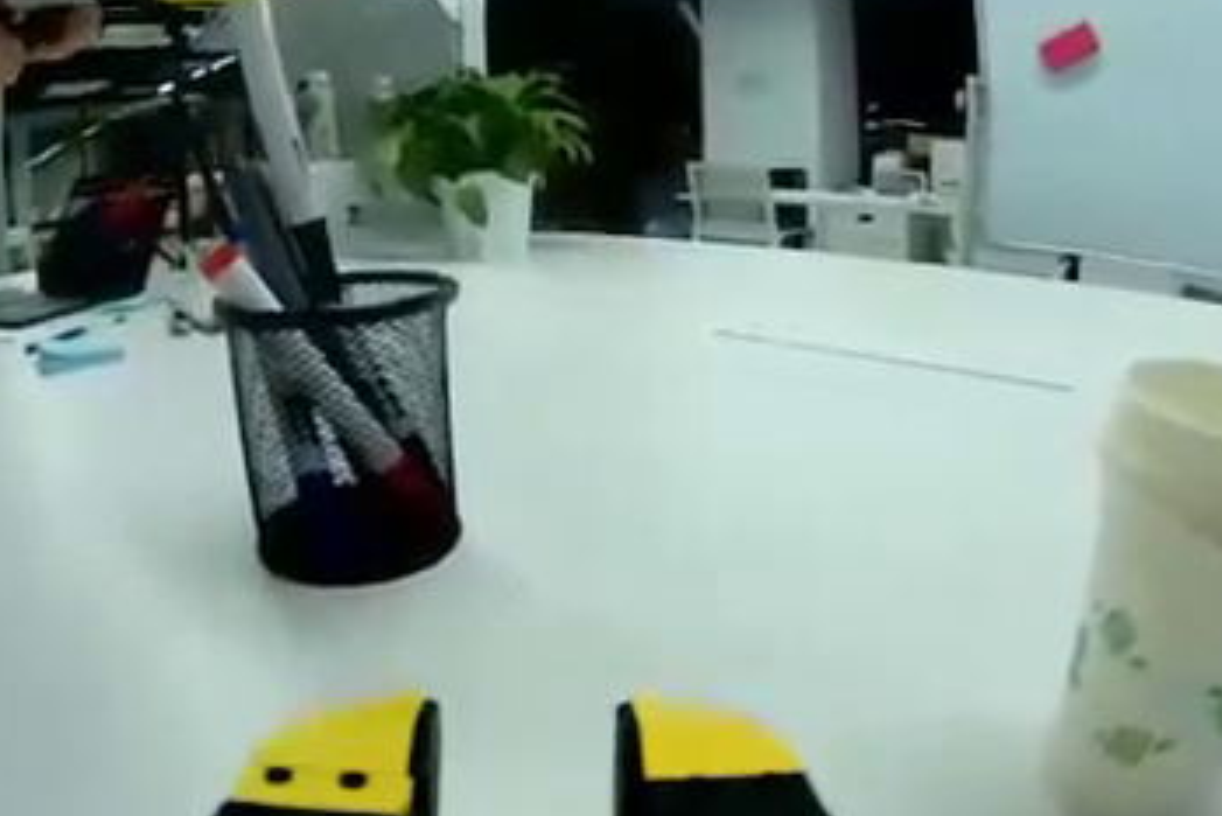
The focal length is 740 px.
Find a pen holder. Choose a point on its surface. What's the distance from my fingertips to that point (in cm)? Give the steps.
Where the fingertips would meet: pixel (586, 647), depth ≈ 12.8 cm
Pen holder: pixel (341, 383), depth ≈ 22.9 cm
Ahead = object depth - fingertip depth = 22.9 - 12.8 = 10.1 cm
Right of the fingertips ≈ -7.0 cm
Down from the fingertips ≈ -4.4 cm
Straight-line distance = sqrt(ahead^2 + right^2 + down^2) = sqrt(10.1^2 + (-7.0)^2 + (-4.4)^2) = 13.1 cm
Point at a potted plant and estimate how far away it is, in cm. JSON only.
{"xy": [474, 138], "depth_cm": 105.2}
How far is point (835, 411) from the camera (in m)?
0.406
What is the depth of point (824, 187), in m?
5.637
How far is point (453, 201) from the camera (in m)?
1.125
